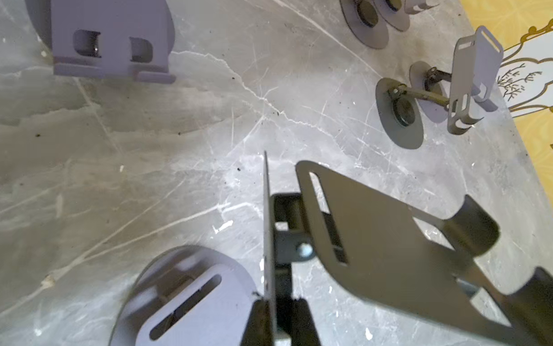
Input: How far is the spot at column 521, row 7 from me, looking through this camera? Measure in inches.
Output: 21.5in.
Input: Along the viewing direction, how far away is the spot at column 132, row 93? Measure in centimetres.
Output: 18.3cm.
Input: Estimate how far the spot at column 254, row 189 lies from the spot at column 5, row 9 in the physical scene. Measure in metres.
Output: 0.172m.
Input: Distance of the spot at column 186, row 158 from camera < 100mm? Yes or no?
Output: No.
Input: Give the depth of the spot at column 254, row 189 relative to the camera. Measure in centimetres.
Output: 21.8cm.
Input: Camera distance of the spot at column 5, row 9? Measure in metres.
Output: 0.153m.
